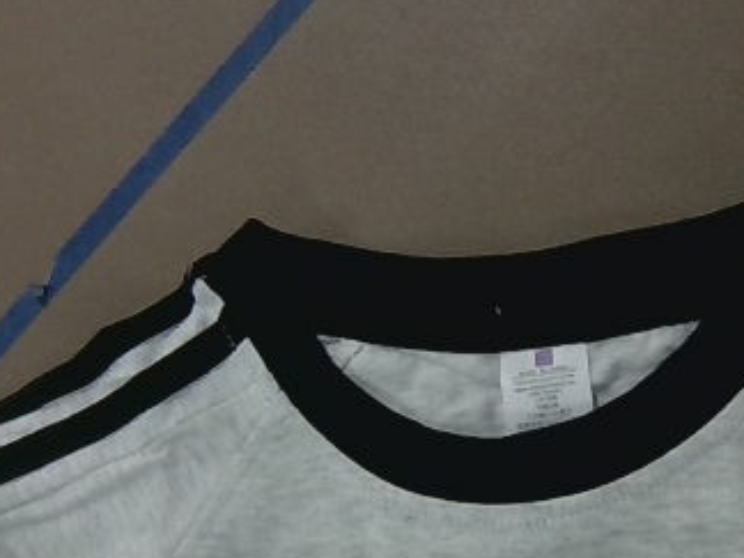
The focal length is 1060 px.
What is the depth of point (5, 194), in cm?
36.0
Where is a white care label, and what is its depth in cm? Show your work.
Position in the image: (543, 382)
Edges: (500, 393), (589, 382)
Size in pixels = sqrt((589 - 500)^2 + (393 - 382)^2) = 90 px
Physical size ≈ 2.6 cm
Distance from the camera = focal length * physical size / size in pixels = 1060 * 2.6 / 90 = 30.6 cm
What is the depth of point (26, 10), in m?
0.37
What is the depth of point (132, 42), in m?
0.36
